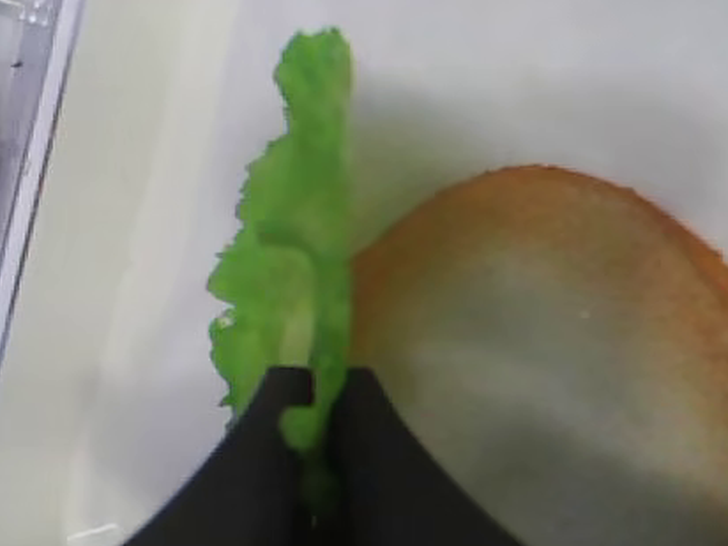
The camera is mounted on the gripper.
Q1. When you look at this picture and think about how far things are from the camera, which would you say is nearer, point (x=48, y=400) or point (x=553, y=447)?
[A] point (x=48, y=400)
[B] point (x=553, y=447)
A1. [B] point (x=553, y=447)

Q2. Give the depth of point (x=626, y=235) relative to the camera.
[A] 3.8 cm
[B] 12.6 cm
[C] 8.5 cm
[D] 5.7 cm
A2. [B] 12.6 cm

Q3. i need the depth for point (x=45, y=292)
[A] 5.8 cm
[B] 11.0 cm
[C] 21.1 cm
[D] 40.5 cm
A3. [C] 21.1 cm

Q4. Could you check if point (x=149, y=285) is closer to the camera than 45 cm?
[A] No
[B] Yes
A4. [B] Yes

Q5. Is point (x=421, y=340) nearer to the camera than point (x=115, y=449), or the other way round?
[A] point (x=421, y=340)
[B] point (x=115, y=449)
A5. [A] point (x=421, y=340)

Q6. Now find how far point (x=149, y=285) is from point (x=553, y=447).
[A] 5.8 cm
[B] 11.7 cm
[C] 23.6 cm
[D] 47.7 cm
A6. [B] 11.7 cm

Q7. Any idea how far point (x=626, y=235) is from point (x=48, y=400)?
[A] 8.0 cm
[B] 31.4 cm
[C] 15.8 cm
A7. [C] 15.8 cm

